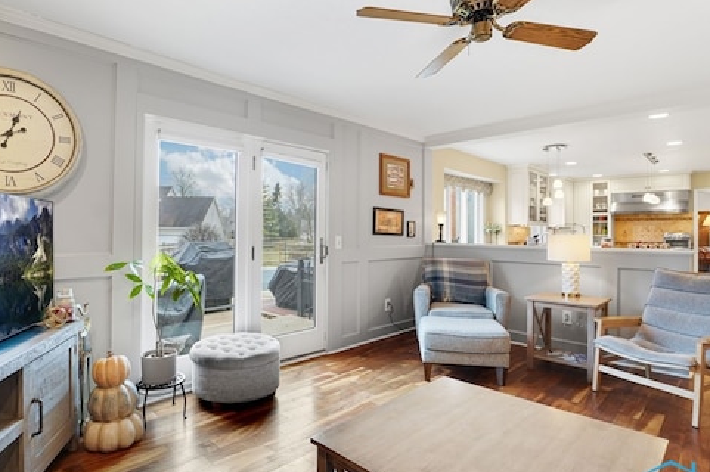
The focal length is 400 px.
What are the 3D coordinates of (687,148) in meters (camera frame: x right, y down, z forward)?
(4.66, -1.27, 5.99)

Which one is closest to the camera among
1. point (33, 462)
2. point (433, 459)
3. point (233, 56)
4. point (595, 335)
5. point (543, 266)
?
point (433, 459)

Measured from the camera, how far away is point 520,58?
2845mm

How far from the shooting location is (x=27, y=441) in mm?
1667

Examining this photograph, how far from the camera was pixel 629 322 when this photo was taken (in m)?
3.39

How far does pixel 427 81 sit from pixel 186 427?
119 inches

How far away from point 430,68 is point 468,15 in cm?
42

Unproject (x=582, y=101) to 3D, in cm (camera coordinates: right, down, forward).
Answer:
(206, -125, 377)

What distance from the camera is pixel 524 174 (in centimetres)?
732

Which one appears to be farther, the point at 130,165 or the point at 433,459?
the point at 130,165

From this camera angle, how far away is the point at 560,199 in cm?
821

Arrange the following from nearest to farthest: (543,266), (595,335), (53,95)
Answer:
(53,95) < (595,335) < (543,266)

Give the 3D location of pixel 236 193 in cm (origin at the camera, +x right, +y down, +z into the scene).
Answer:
(-100, -36, 331)

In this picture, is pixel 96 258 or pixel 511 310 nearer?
pixel 96 258

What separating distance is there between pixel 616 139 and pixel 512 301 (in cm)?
273

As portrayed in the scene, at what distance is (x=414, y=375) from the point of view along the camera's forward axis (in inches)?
139

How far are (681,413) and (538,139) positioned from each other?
3.49 m

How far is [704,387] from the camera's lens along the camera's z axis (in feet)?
9.04

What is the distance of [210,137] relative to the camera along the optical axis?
3078 millimetres

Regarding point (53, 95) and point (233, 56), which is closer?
point (53, 95)

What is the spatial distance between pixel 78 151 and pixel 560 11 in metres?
2.88

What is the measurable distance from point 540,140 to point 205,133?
14.5ft

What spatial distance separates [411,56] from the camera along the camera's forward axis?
2.78 m
